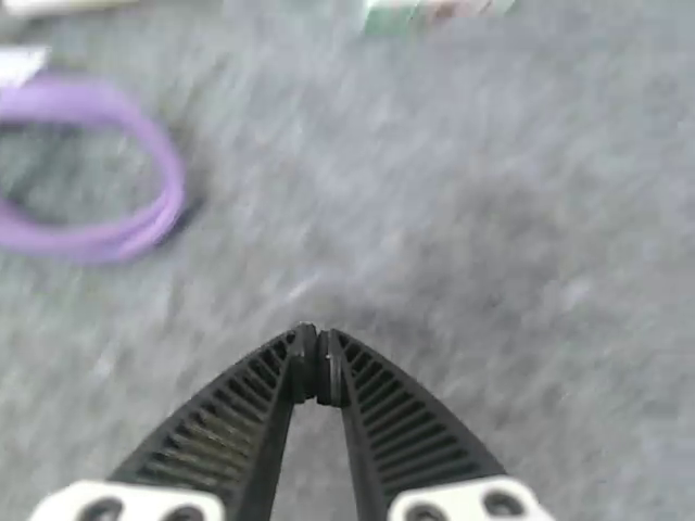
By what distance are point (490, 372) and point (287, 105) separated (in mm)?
111

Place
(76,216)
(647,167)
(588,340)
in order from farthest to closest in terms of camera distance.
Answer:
(647,167)
(588,340)
(76,216)

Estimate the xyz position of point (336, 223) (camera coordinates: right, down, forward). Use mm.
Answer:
(-7, -12, 160)

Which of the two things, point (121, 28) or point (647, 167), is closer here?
point (121, 28)

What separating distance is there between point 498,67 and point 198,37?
10.8 centimetres

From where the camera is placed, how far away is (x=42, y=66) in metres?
0.150

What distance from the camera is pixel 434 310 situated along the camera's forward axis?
0.160 meters

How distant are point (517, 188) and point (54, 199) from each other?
0.150 m

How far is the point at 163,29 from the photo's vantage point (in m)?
0.161

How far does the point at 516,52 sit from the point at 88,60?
0.491 ft

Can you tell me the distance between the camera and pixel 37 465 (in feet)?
0.426

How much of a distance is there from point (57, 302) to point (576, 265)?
0.546ft

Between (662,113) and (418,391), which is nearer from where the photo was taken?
(418,391)

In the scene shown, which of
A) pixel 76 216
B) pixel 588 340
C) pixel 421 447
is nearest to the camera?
pixel 421 447

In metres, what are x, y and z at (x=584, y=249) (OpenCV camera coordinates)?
(0.081, -0.004, 0.176)

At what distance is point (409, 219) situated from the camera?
0.541 ft

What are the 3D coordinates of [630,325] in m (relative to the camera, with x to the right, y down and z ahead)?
(0.096, 0.023, 0.174)

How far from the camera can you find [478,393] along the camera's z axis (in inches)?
6.19

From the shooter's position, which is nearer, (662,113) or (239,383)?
(239,383)

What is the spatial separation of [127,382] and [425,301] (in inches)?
3.62

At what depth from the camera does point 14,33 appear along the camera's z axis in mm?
150

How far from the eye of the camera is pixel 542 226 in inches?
6.88

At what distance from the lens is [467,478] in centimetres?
8.0
